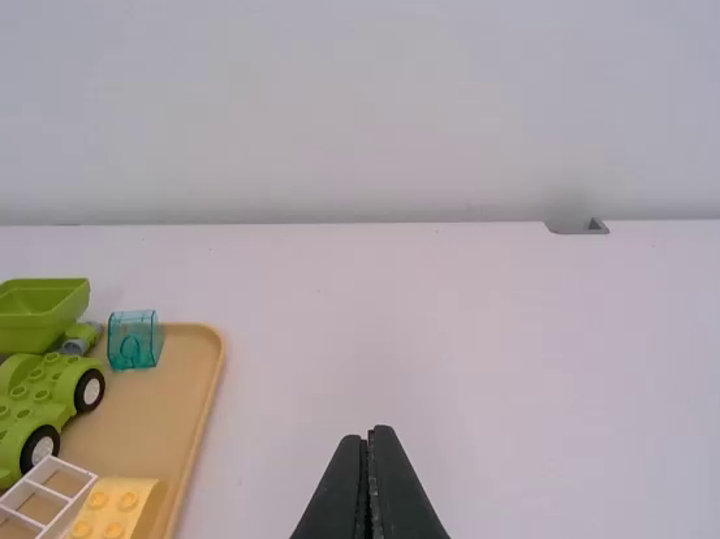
Camera distance of the surface at [216, 224]? A rough figure will do.

Estimated at 57 centimeters.

Camera distance of the surface at [241, 503]? A rough figure will do.

Estimated at 29 centimeters.

Camera distance of the surface at [277, 113]? A rough figure will do.

Estimated at 54 centimeters.

Camera distance of the surface at [612, 479]? A rough figure will do.

Estimated at 30 centimeters.

Camera distance of the surface at [294, 479]? A rough figure will do.

Estimated at 30 centimeters.

